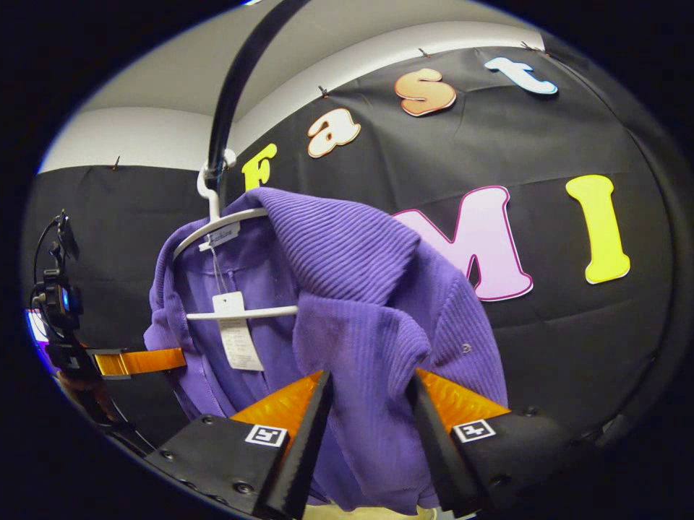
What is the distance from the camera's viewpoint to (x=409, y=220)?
1.806 feet

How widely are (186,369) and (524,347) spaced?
605 mm

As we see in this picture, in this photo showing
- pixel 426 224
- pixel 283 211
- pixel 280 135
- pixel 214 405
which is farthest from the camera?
pixel 280 135

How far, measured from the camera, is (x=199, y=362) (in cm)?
20.0

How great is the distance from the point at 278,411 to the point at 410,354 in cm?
7.0

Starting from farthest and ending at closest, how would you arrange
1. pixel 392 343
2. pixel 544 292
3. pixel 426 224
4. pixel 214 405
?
pixel 426 224
pixel 544 292
pixel 214 405
pixel 392 343

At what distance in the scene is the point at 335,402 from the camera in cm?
11.6

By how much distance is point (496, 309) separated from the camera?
40.9 cm

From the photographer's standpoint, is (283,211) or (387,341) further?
(283,211)

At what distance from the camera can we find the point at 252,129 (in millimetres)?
1632

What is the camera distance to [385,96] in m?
0.588

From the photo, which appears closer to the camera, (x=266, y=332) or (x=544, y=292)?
(x=266, y=332)

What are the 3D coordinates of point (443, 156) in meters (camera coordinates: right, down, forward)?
(0.241, -0.304, 0.498)

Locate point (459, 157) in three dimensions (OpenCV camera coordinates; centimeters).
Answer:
(27.5, -29.6, 47.3)

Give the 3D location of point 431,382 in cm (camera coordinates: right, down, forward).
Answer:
(4.3, 7.4, 10.0)

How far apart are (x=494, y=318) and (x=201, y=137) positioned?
2.534m

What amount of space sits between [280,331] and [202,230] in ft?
0.444

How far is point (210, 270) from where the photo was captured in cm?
20.3

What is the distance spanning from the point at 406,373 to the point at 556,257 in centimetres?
47.8

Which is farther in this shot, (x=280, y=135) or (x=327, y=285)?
(x=280, y=135)

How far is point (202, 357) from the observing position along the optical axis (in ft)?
0.669

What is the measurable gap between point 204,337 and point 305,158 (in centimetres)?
77.7

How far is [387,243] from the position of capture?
0.121m
